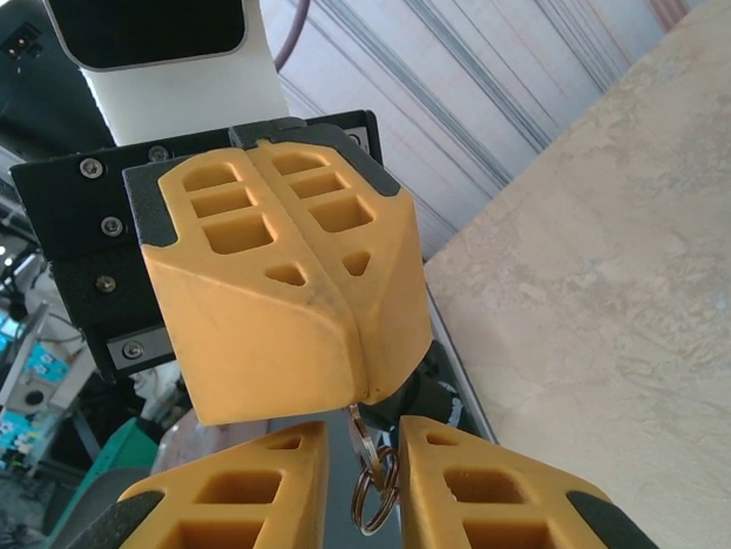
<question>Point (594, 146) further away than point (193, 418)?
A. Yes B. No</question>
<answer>B.</answer>
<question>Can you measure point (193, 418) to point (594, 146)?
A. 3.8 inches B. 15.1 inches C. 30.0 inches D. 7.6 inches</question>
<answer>C.</answer>
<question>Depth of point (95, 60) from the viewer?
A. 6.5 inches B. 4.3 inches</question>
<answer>B.</answer>
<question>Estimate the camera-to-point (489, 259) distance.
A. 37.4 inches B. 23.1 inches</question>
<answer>B.</answer>
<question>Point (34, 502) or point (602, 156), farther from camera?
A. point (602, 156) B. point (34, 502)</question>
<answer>B.</answer>
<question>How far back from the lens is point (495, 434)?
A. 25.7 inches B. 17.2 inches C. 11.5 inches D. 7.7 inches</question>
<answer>B.</answer>
